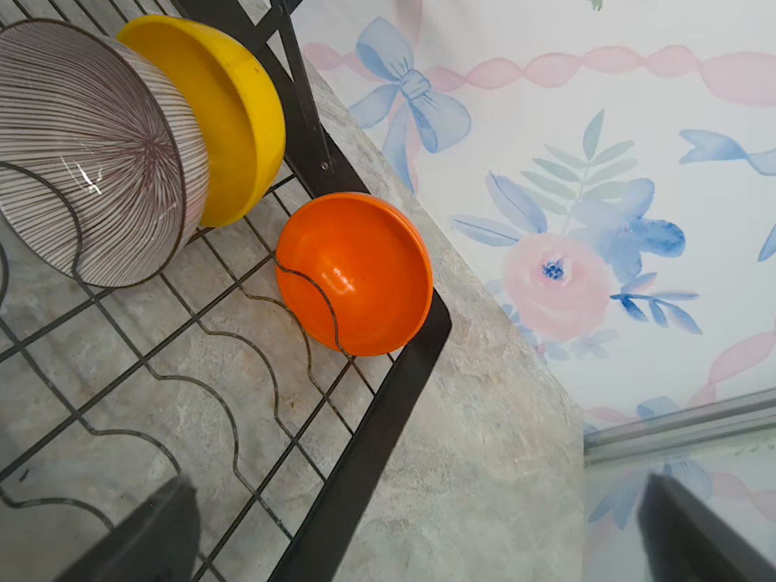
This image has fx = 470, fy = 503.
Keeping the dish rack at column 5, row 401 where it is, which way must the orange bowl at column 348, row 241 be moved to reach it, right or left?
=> Left.
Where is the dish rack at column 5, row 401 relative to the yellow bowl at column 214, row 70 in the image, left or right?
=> Left.
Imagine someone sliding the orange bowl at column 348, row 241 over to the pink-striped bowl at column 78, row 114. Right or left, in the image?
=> Left.
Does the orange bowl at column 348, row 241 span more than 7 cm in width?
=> Yes.
